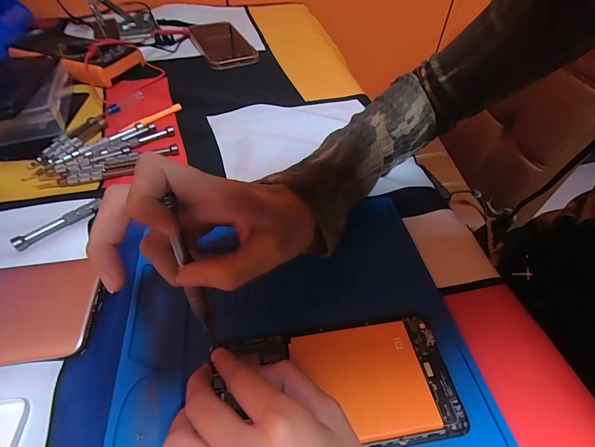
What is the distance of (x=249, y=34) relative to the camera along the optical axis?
2.567ft

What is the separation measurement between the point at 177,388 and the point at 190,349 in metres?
0.024

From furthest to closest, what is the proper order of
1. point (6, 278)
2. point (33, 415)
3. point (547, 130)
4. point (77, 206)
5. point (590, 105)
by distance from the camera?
1. point (547, 130)
2. point (590, 105)
3. point (77, 206)
4. point (6, 278)
5. point (33, 415)

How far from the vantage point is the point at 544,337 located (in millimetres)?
226

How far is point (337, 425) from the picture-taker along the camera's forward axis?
158 mm

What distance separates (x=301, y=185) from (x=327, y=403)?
134mm

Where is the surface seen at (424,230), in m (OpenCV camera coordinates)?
(0.114, 0.007, 0.289)

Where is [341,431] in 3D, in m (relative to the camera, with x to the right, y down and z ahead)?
(0.021, 0.101, 0.156)

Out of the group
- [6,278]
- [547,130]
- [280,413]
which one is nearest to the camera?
[280,413]

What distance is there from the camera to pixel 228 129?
15.24 inches

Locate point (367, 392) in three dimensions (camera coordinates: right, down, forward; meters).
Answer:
(0.042, 0.102, 0.194)

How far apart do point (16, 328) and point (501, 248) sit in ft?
1.626

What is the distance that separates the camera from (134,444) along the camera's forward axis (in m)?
0.182

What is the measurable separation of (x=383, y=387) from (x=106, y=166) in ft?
1.072

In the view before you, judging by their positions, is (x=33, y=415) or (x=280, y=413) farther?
(x=33, y=415)

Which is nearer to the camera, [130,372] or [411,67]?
[130,372]

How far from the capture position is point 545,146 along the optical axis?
56.7cm

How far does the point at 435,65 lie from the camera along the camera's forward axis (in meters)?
0.309

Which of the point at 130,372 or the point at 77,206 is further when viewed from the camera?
the point at 77,206

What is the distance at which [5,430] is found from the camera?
0.610 feet

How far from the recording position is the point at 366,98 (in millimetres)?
441

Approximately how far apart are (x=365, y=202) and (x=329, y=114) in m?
0.165

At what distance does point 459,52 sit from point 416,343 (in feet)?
0.834
